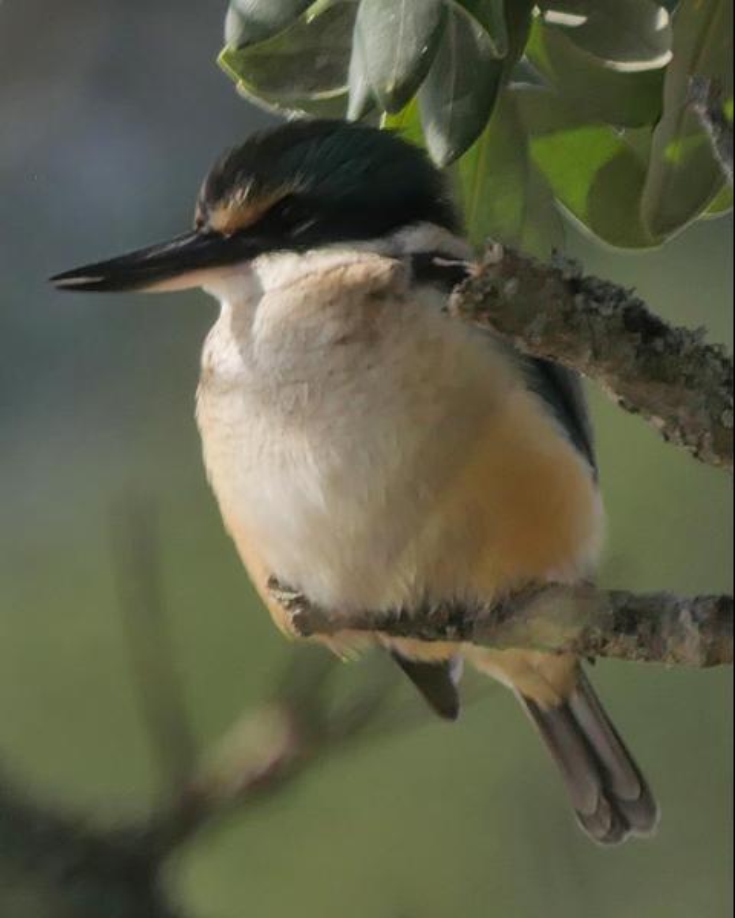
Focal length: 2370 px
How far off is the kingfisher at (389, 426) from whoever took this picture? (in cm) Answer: about 57.2cm
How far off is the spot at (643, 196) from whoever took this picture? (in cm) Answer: about 56.1cm
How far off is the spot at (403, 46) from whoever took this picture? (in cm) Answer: about 48.7cm
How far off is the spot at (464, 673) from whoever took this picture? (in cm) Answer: about 63.3cm
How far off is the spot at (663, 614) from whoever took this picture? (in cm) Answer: about 48.3cm
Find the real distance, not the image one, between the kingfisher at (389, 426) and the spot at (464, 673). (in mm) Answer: about 91mm
